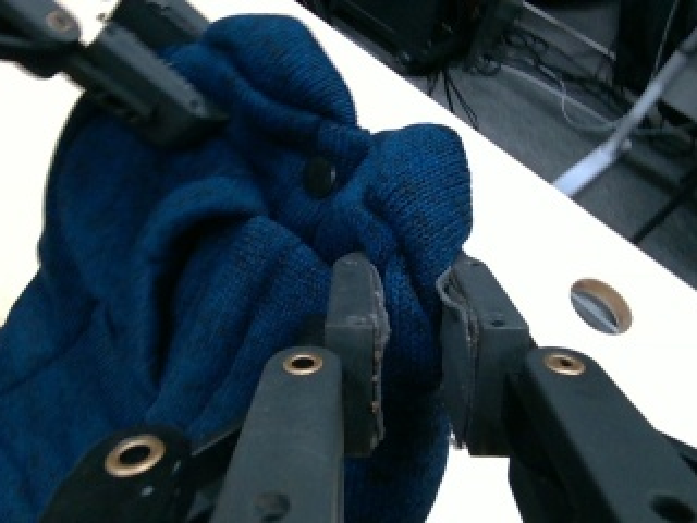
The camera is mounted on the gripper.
(1) Where in the image can you see the fabric? Answer not visible if you can't see it.
Solution: 231,251
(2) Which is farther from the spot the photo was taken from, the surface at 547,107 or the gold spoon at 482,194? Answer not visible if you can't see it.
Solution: not visible
(3) What's the distance from my viewpoint to the small dark button (mm)? Answer not visible if you can't see it.
Solution: 117 millimetres
